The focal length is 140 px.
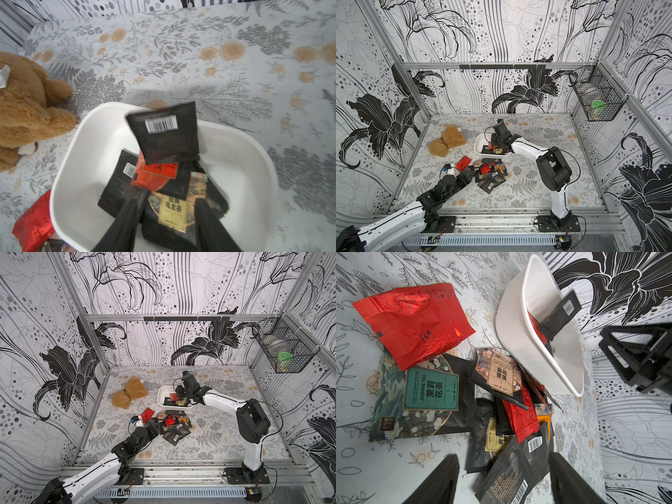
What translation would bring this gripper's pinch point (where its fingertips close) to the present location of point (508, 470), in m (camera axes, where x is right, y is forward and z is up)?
(0.008, 0.083, -0.057)

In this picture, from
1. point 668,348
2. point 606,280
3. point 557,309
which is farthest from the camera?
point 606,280

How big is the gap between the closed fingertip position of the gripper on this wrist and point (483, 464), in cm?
8.1

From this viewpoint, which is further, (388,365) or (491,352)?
(491,352)

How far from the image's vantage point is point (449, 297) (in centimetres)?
14.5

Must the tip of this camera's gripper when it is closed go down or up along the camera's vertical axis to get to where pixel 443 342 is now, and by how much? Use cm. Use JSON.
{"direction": "up", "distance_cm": 8.2}

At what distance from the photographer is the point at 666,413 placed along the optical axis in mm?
604

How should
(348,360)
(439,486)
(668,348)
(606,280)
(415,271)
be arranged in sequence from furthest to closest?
(606,280) → (668,348) → (415,271) → (348,360) → (439,486)

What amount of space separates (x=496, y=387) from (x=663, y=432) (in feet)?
2.64

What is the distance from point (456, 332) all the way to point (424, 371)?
0.156ft

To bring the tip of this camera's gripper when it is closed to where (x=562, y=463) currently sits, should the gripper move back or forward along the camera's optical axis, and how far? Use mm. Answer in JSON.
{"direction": "back", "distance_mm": 18}

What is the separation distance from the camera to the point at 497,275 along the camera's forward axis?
0.840ft

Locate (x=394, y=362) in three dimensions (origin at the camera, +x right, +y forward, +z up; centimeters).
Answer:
(-9.2, 11.7, 1.2)

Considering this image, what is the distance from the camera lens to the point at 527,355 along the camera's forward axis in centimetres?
22.3

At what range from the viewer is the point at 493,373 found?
17.6cm

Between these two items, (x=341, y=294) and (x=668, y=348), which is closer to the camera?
(x=341, y=294)

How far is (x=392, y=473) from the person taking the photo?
0.11m

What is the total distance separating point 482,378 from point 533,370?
0.404 feet

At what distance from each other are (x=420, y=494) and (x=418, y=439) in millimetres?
76

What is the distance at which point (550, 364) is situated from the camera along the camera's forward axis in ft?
0.73

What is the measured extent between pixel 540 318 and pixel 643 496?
76.2 cm

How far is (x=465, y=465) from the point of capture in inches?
5.94

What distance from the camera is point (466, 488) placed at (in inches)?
5.81

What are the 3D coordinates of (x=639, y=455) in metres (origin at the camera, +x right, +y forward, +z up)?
(0.569, 0.606, -0.307)

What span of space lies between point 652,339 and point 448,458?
27.9 cm

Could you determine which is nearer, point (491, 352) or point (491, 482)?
point (491, 482)

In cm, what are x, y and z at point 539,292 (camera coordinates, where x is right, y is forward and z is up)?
(7.1, 28.7, 16.1)
